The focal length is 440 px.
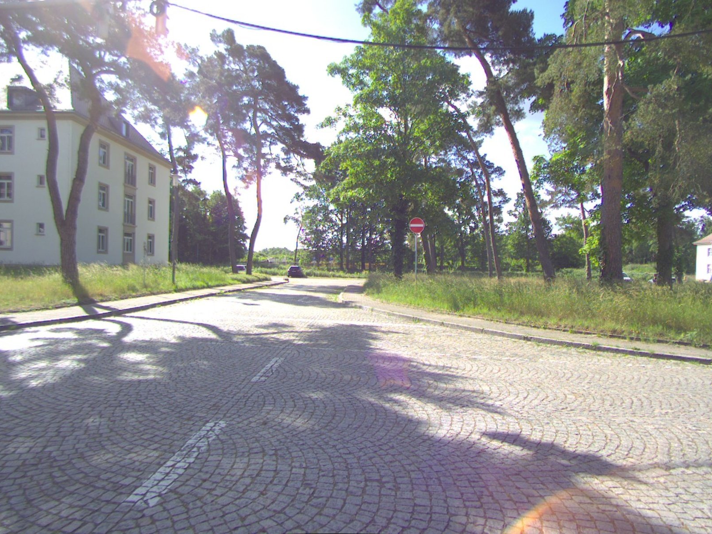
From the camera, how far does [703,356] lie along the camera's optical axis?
861 cm

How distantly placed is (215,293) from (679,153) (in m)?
17.2

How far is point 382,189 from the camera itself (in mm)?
18566

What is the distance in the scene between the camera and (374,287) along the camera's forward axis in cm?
2131

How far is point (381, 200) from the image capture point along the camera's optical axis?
22370mm

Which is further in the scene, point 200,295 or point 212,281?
point 212,281

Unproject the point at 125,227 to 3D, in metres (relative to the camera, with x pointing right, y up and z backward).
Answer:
(-21.64, 3.54, -40.12)

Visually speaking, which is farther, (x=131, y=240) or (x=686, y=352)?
(x=131, y=240)

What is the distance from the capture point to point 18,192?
32214 mm

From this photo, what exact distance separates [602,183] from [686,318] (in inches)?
242

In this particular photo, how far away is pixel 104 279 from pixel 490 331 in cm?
1434

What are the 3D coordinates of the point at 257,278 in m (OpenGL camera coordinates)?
(-8.13, -0.91, -35.65)

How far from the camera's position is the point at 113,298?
1481 cm

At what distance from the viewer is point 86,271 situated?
58.1ft

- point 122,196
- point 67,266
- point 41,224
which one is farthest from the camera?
point 122,196

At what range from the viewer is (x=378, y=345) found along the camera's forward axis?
8.26 metres

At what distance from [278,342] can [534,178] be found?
68.7 feet

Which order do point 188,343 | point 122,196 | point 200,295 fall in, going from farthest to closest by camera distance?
1. point 122,196
2. point 200,295
3. point 188,343

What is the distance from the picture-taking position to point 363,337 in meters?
9.10

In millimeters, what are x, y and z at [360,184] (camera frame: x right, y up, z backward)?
(200, 4040, -22492)

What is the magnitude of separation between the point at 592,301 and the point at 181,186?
25267 millimetres

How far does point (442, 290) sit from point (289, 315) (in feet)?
19.7

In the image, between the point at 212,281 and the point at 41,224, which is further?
the point at 41,224
